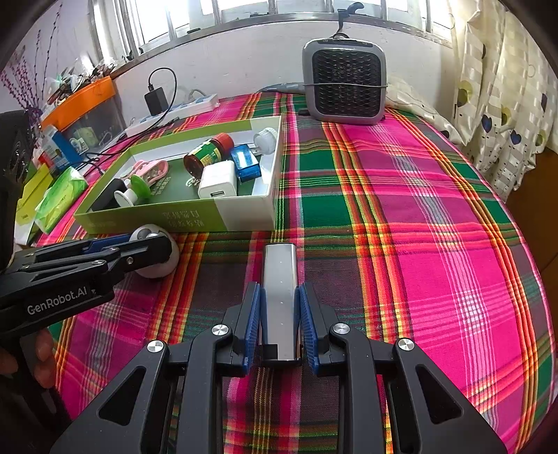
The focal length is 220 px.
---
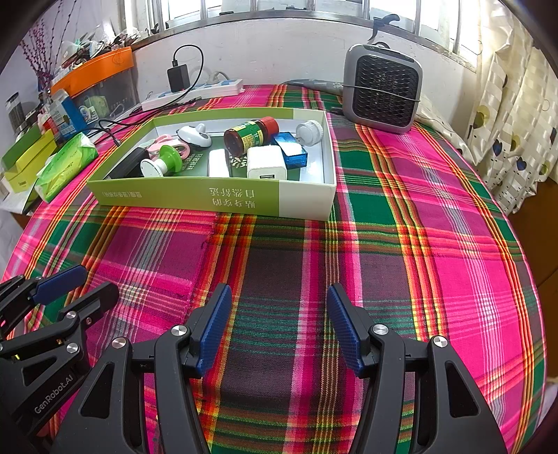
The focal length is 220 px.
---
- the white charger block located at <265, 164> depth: 17 cm
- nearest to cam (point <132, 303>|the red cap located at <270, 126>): point <132, 303>
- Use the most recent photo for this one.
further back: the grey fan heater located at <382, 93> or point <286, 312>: the grey fan heater located at <382, 93>
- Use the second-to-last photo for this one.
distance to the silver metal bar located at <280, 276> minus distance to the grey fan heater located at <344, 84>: -10 cm
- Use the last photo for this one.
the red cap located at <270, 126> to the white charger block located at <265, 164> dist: 7 cm
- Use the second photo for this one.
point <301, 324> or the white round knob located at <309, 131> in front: point <301, 324>
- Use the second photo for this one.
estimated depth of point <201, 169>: 20 cm
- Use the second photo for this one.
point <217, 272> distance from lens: 13 cm
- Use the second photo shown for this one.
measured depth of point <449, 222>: 16 cm
